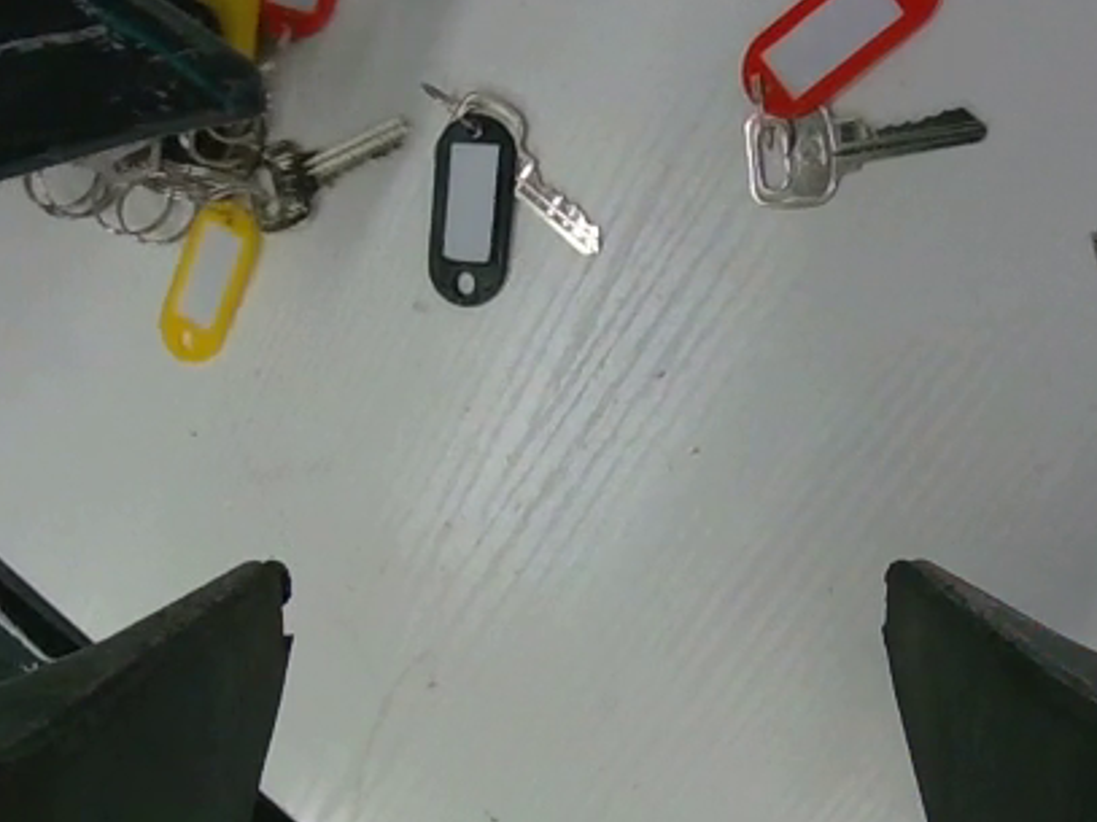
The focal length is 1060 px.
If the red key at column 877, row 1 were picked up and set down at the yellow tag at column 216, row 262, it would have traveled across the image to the left.
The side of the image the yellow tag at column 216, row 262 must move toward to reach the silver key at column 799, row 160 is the right.
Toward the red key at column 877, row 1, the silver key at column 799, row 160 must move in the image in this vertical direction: up.
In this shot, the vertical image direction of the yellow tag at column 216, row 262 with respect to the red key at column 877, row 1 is down.
